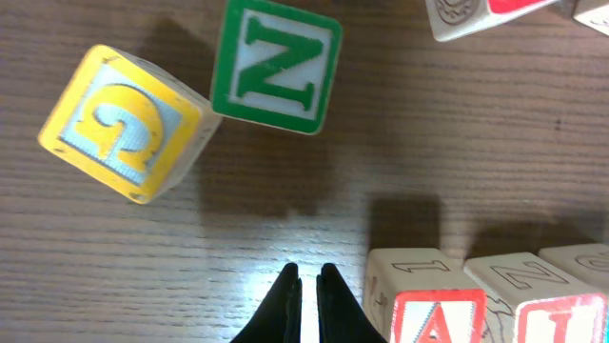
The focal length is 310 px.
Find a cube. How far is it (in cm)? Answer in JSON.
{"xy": [280, 41], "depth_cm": 7.6}
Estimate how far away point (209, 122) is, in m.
0.089
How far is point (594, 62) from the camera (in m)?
0.115
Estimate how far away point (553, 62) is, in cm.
11.4
